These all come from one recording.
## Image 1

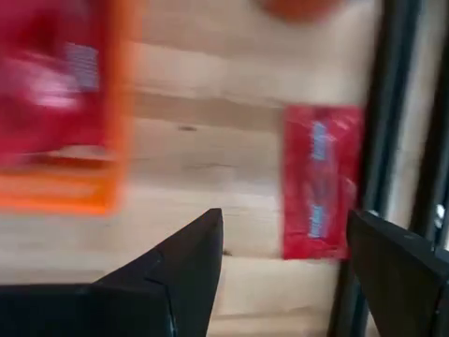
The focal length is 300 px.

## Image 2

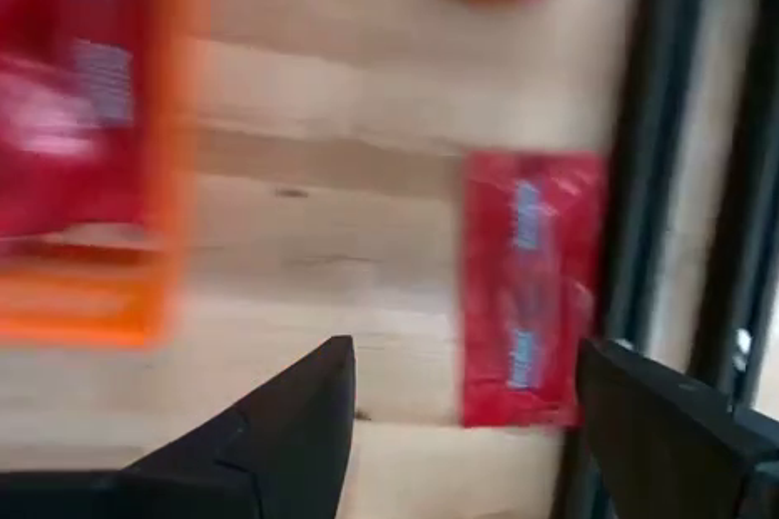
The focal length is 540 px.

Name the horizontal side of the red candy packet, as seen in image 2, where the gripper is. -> left
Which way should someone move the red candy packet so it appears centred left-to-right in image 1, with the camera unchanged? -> left
